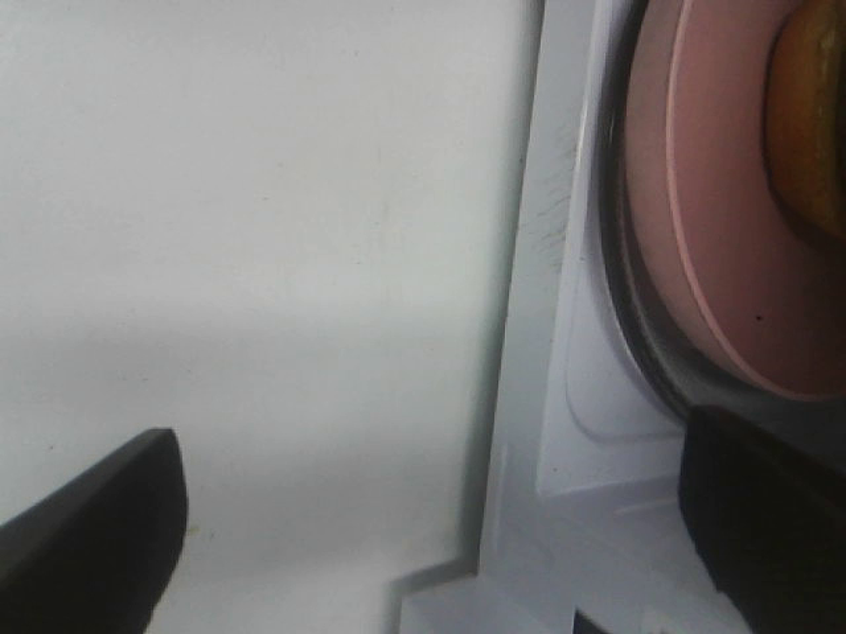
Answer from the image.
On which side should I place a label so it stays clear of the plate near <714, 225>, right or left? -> Left
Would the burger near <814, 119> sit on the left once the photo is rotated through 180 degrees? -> Yes
